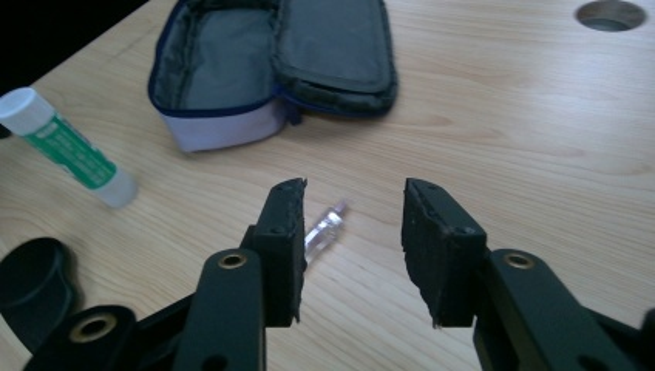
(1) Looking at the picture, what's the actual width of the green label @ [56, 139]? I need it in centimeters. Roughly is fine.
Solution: 2 cm, roughly.
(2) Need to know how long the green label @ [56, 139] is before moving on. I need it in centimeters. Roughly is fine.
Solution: Looks like 5 cm.
